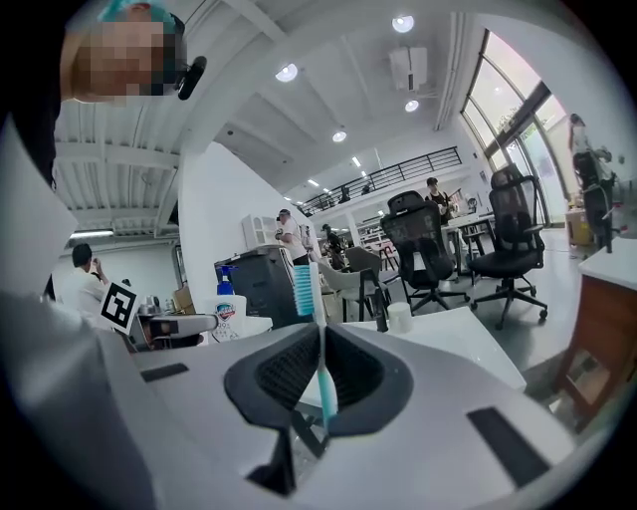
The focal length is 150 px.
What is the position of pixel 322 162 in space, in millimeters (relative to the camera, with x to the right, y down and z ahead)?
(27, -3925, 6066)

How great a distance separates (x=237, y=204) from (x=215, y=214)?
570 mm

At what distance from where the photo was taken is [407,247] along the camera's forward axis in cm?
124.3

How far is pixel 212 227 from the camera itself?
83.59 inches

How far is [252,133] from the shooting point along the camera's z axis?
4.391 m

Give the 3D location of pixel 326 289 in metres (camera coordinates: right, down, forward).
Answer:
(0.053, 0.435, 1.708)

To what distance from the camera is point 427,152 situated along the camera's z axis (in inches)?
171.28

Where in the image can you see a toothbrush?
(320, 383)

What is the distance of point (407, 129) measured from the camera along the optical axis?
4.410 metres

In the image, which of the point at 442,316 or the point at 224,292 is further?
the point at 442,316

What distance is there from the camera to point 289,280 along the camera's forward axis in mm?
1592

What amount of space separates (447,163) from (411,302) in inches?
226.69

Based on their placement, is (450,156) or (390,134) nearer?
(450,156)

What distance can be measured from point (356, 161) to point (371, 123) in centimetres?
173.6

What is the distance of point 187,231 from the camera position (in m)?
1.152

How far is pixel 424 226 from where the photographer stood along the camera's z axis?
1055 millimetres

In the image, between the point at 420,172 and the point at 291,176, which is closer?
the point at 420,172

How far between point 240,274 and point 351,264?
1163 mm
